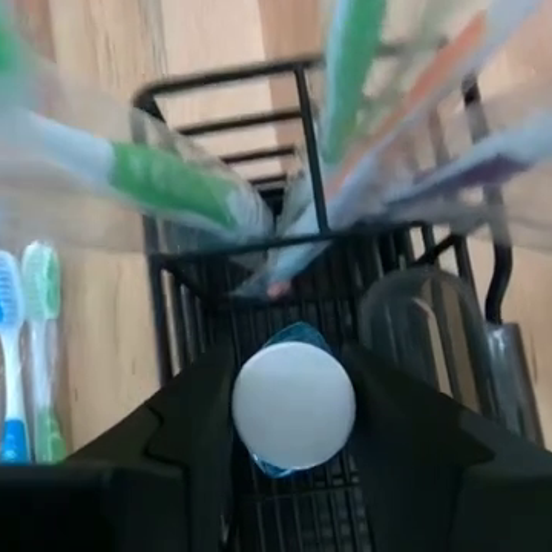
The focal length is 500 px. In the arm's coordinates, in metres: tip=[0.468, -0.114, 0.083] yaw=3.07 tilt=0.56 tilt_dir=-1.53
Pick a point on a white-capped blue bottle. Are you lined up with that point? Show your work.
White-capped blue bottle: at (295, 405)
Where the gripper would land: (289, 361)
Error right in the image: about 0.001 m
Error up in the image: about -0.008 m
Image right, in the arm's axes = (cos(yaw), sin(yaw)) = (cos(3.07), sin(3.07)) = (-0.997, 0.072)
Image up, in the arm's axes = (-sin(yaw), cos(yaw)) = (-0.072, -0.997)
Move = error right * image right + error up * image up = 0.001 * (-0.997, 0.072) + (-0.008) * (-0.072, -0.997) = (0.000, 0.008) m
Target = tip + move = (0.468, -0.114) + (0.000, 0.008) = (0.468, -0.106) m
Length of the move = sqrt(0.000^2 + 0.008^2) = 0.008 m
Lined up (within 0.02 m)? 0.008 < 0.02, so yes
